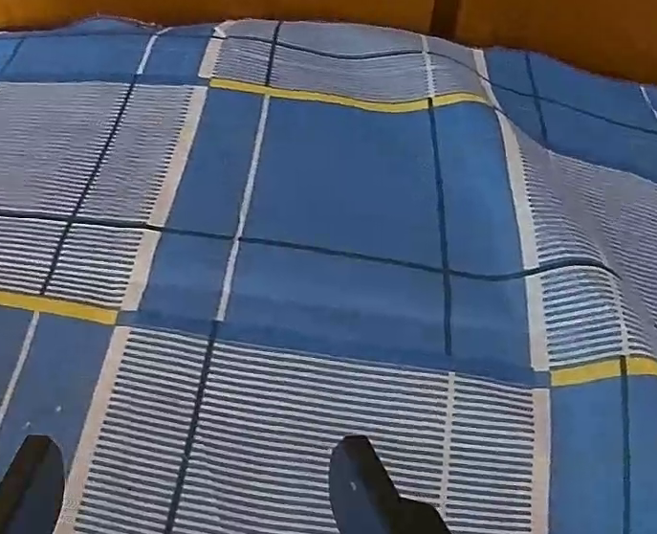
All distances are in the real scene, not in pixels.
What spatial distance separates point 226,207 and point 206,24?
0.566 ft

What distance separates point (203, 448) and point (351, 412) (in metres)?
0.056

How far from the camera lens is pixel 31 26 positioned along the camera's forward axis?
38.0 cm

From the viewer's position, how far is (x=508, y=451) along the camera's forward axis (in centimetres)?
21.2

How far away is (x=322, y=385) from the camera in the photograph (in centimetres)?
22.0

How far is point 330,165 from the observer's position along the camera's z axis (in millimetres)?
290

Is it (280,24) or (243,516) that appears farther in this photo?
(280,24)

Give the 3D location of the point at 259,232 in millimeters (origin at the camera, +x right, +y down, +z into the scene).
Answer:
(-30, -15, 260)

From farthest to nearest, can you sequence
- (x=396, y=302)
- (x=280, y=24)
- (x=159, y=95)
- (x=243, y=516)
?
(x=280, y=24) → (x=159, y=95) → (x=396, y=302) → (x=243, y=516)

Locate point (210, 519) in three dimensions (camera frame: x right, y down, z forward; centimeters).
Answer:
(-3.7, 8.6, 18.5)

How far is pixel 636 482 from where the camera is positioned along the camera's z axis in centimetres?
19.0

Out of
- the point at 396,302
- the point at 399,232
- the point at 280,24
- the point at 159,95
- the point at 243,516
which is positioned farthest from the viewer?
the point at 280,24

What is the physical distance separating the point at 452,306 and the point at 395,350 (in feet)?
0.112

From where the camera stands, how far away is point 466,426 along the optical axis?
21.6 cm

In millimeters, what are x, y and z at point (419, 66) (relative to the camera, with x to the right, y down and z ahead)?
(58, -118, 335)

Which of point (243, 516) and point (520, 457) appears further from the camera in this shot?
point (520, 457)

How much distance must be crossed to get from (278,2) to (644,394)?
323 millimetres

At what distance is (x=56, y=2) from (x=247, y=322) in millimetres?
302

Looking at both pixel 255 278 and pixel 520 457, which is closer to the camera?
pixel 520 457

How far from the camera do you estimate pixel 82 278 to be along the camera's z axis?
9.32 inches

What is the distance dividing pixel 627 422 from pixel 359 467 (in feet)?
0.489

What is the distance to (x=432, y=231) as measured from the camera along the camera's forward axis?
270 millimetres

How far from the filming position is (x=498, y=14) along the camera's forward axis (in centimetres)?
37.2
